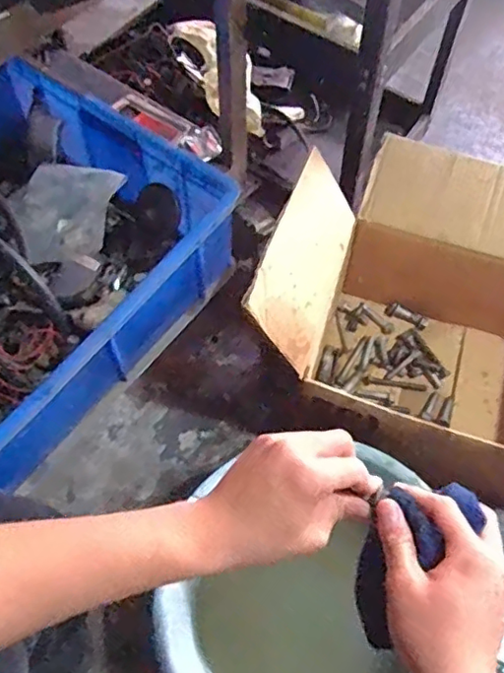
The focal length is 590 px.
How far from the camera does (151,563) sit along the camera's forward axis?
0.367 m

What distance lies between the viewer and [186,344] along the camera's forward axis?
1022 mm

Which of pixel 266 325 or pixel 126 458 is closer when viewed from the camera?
pixel 266 325

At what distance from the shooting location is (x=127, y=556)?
361 mm

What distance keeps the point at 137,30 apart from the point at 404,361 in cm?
87.4

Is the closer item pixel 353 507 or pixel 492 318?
pixel 353 507

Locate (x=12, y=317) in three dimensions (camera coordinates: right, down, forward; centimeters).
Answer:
(-27.8, -2.1, 69.9)

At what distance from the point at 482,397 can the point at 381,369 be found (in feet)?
0.586

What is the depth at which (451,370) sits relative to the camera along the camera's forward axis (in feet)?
3.341

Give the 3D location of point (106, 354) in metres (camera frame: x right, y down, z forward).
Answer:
(-0.169, 0.022, 0.696)

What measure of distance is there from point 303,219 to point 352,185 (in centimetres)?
18.5

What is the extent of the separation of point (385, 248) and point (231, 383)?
35.7 centimetres

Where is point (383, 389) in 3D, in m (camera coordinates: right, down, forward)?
(0.225, 0.091, 0.985)

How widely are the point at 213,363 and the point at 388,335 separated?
12.60 inches

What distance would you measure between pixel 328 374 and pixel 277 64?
2.174ft

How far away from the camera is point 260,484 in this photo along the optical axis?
383mm

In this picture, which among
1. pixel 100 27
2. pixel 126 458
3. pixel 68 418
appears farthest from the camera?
pixel 100 27

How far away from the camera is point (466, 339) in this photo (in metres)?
1.056

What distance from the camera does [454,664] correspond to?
33.6 centimetres

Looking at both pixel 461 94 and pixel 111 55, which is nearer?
pixel 111 55

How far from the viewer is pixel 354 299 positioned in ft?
3.587

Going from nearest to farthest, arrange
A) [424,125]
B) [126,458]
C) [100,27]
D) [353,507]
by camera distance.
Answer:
[353,507] → [126,458] → [424,125] → [100,27]

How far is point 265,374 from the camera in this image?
1054mm
